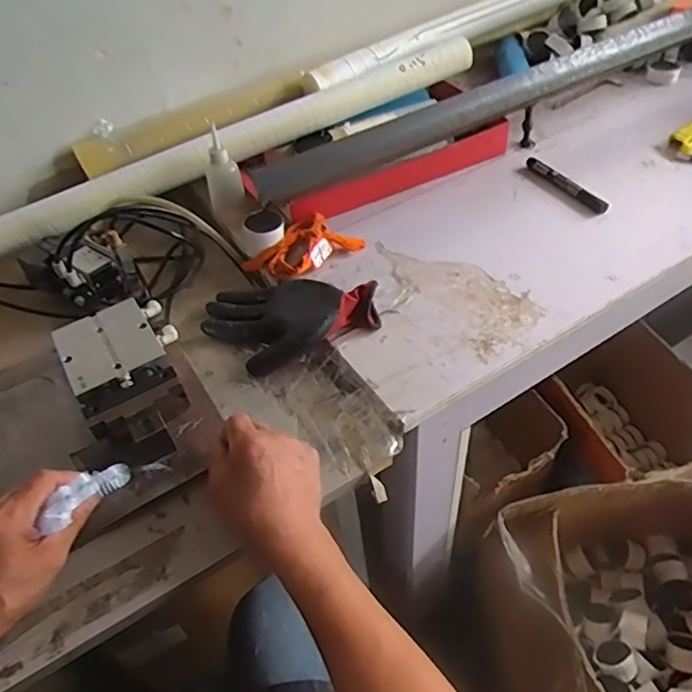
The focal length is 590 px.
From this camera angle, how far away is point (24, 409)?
2.064 feet

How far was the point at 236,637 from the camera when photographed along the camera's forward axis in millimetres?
612

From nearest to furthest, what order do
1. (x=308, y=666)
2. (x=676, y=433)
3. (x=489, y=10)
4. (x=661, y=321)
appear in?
(x=308, y=666) < (x=489, y=10) < (x=676, y=433) < (x=661, y=321)

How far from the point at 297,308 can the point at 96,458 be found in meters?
0.264

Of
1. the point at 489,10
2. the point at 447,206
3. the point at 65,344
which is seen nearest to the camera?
the point at 65,344

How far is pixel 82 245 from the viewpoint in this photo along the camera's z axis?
0.724m

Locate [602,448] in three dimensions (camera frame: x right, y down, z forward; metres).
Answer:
(0.481, 0.191, 1.098)

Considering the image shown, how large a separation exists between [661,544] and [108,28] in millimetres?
1212

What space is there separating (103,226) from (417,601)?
804 mm

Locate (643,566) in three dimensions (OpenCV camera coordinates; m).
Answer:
(0.539, 0.399, 1.063)

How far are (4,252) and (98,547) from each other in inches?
17.34

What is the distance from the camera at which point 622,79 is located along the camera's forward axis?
1.061 metres

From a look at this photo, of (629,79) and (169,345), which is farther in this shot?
(629,79)

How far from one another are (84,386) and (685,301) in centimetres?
147.1

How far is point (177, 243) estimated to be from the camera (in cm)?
79.8

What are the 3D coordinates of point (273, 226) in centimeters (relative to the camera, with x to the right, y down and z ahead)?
(-9.2, -15.0, 74.0)

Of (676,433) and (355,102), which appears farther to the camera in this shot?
(676,433)

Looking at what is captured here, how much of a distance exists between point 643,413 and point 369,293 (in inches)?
38.54

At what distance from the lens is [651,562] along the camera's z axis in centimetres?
106.2

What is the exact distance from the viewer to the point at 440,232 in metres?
0.823

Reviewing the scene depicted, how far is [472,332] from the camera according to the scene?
0.647 metres

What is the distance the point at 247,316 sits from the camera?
0.691 meters

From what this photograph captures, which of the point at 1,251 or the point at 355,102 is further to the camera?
the point at 355,102
